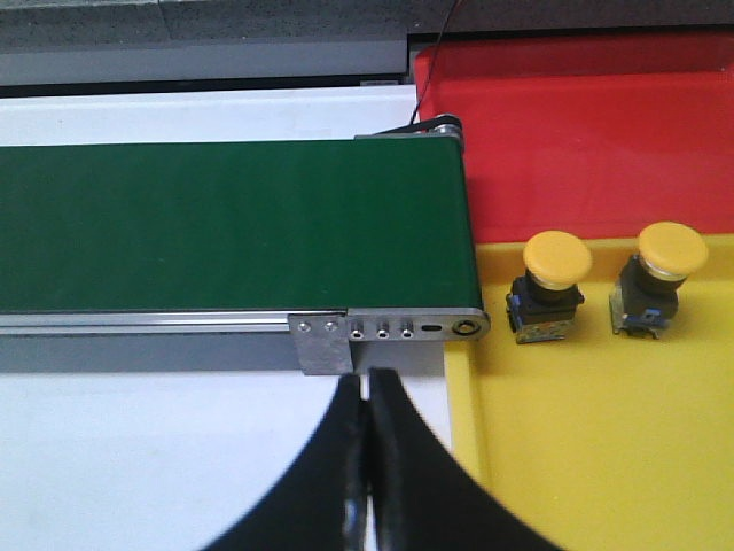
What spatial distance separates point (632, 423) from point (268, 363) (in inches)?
8.97

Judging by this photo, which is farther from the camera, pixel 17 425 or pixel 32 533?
pixel 17 425

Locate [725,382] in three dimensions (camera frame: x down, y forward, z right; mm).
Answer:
(74, 350, 223)

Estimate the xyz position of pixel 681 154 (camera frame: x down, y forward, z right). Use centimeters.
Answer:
(-9.1, 48.3, 27.0)

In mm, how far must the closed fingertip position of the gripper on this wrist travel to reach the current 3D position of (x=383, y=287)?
211

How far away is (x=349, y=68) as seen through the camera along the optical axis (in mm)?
554

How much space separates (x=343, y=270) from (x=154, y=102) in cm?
33.8

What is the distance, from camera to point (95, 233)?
0.36 m

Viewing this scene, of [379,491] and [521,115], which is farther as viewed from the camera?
[521,115]

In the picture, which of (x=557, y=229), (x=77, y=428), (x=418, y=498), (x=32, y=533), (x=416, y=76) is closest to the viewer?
(x=418, y=498)

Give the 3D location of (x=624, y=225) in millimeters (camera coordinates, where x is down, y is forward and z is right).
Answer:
(-26, 402, 185)

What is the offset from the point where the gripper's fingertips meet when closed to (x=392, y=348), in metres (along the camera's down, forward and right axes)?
(0.026, 0.265, 0.017)

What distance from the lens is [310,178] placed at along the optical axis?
1.275 feet

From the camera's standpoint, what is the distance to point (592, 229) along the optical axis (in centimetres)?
40.2

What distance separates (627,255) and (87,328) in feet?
1.15

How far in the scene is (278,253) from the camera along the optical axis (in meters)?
0.35

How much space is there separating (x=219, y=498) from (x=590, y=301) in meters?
0.27

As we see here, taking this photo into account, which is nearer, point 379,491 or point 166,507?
point 379,491

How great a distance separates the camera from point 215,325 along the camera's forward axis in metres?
0.33

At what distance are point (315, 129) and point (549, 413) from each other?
0.32 m

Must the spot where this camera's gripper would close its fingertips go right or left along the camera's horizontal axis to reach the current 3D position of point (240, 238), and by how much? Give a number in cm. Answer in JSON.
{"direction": "left", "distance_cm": 8.1}

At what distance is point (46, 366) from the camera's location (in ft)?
1.26

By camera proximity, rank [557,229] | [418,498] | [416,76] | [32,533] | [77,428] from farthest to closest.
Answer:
[416,76], [557,229], [77,428], [32,533], [418,498]

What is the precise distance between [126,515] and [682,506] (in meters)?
0.31

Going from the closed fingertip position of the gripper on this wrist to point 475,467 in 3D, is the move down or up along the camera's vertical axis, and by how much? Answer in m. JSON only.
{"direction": "down", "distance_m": 0.076}

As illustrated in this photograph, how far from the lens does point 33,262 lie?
35.2cm

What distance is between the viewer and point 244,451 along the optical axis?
341 mm
